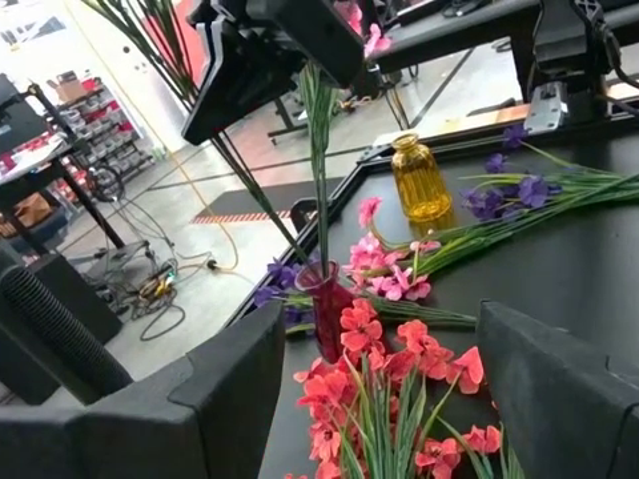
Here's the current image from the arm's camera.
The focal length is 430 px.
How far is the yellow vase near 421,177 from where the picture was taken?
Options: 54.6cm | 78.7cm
54.6cm
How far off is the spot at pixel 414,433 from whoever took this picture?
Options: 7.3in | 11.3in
11.3in
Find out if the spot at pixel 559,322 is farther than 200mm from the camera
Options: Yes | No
Yes
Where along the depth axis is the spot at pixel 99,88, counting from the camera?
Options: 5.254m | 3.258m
5.254m
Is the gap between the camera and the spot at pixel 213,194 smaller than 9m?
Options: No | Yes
Yes
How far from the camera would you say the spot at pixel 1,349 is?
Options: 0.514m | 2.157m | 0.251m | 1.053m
2.157m
